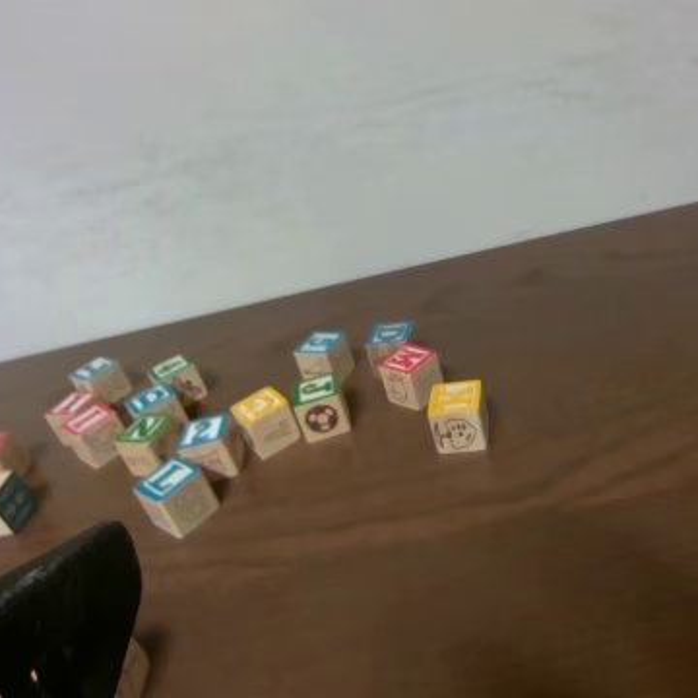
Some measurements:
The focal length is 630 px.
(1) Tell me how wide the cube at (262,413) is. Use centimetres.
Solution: 3.2 centimetres
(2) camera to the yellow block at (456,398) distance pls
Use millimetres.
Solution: 367 millimetres
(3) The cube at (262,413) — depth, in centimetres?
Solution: 39.6 centimetres
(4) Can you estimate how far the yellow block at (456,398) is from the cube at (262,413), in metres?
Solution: 0.125 metres
